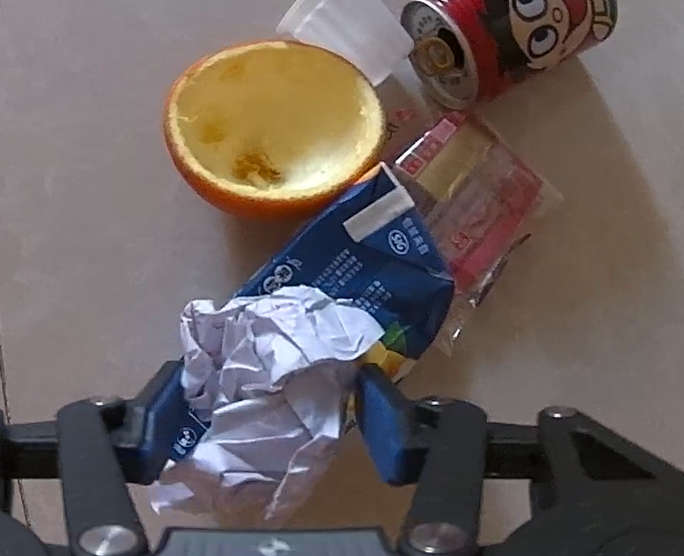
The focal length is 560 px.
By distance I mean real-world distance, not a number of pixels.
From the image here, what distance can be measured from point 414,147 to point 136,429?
0.501 ft

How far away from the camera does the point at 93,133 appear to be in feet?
0.672

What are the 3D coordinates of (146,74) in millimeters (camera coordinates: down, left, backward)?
(-85, 81, -212)

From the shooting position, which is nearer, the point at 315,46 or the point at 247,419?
the point at 247,419

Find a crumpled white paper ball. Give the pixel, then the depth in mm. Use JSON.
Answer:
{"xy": [272, 384], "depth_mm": 128}

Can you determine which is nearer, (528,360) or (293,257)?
(293,257)

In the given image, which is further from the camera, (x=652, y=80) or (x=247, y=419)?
(x=652, y=80)

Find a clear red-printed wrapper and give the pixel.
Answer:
(476,194)

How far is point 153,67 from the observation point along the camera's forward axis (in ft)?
0.697

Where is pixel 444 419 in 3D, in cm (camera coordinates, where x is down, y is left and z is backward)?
(2.6, -1.9, -10.1)

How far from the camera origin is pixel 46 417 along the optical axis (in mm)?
187

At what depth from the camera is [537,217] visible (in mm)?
223

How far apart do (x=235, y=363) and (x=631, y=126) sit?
225mm

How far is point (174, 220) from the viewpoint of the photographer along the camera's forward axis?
206mm

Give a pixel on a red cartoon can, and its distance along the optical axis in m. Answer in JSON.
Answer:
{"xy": [519, 21], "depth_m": 0.187}

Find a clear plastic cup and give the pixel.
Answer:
(343, 18)

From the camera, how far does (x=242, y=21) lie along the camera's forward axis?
221 millimetres

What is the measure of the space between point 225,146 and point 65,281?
81 millimetres

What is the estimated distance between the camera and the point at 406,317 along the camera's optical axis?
0.540ft

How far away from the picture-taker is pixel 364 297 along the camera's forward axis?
0.164m

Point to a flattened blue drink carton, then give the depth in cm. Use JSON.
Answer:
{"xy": [353, 254], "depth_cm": 16.4}
